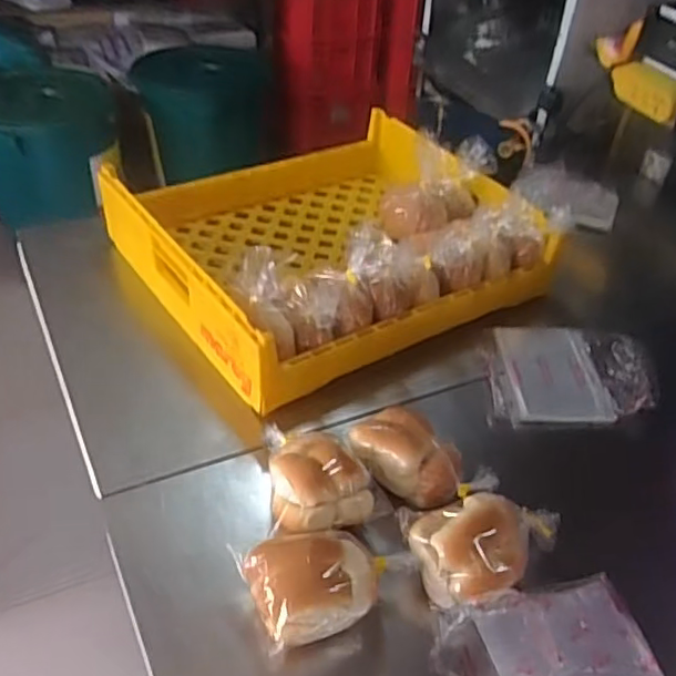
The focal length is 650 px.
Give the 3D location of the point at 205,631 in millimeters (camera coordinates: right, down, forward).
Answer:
(-131, 291, 609)

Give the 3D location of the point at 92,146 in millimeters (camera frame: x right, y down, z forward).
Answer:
(-704, -526, 2067)

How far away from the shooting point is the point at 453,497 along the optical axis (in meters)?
0.71

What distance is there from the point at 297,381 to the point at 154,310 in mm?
325

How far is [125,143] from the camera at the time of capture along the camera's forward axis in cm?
235.9

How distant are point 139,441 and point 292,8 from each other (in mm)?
2235

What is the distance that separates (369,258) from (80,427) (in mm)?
421

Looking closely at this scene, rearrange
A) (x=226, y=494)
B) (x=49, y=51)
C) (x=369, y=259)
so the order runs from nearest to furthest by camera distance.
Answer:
1. (x=226, y=494)
2. (x=369, y=259)
3. (x=49, y=51)

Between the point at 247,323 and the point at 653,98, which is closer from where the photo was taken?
the point at 247,323

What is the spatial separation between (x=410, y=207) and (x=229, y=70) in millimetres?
1531

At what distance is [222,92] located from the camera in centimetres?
243.4

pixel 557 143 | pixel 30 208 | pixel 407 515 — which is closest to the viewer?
pixel 407 515

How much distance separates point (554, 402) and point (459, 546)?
34.1 centimetres

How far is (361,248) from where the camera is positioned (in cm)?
88.8

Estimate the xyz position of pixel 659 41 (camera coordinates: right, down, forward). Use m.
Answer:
(0.595, -0.527, 1.304)

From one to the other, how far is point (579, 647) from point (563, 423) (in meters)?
0.33

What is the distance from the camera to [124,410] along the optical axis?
2.688ft

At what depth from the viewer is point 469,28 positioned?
6.084 ft

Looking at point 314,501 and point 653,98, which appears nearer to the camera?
point 314,501

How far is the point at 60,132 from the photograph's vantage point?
2016 mm

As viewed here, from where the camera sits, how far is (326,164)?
130.3cm

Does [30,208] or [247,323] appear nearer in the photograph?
[247,323]

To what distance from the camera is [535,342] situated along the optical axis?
99.1cm
